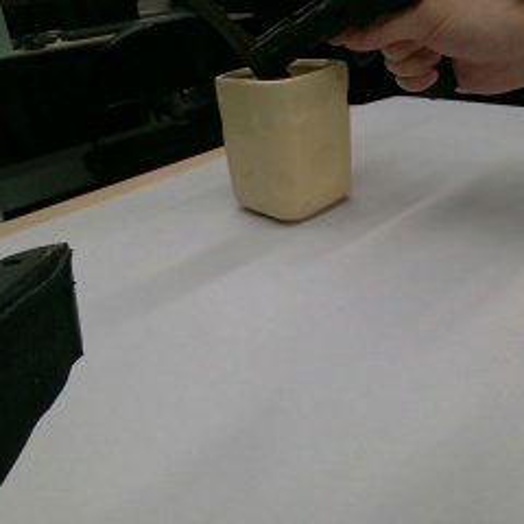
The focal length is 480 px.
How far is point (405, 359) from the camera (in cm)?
23.8
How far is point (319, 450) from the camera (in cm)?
19.7
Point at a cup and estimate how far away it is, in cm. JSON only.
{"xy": [284, 114], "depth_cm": 33.3}
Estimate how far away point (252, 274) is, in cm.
32.5
